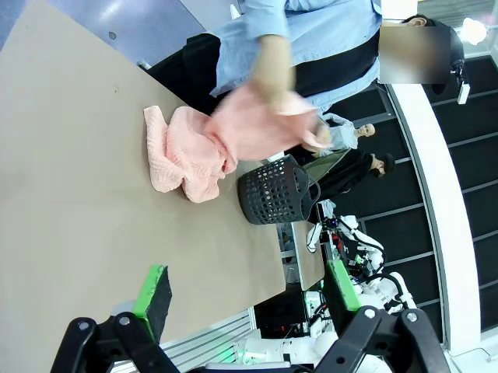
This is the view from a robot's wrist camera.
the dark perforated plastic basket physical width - 205mm.
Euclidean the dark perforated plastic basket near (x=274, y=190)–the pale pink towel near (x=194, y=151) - 325mm.
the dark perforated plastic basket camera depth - 897mm.
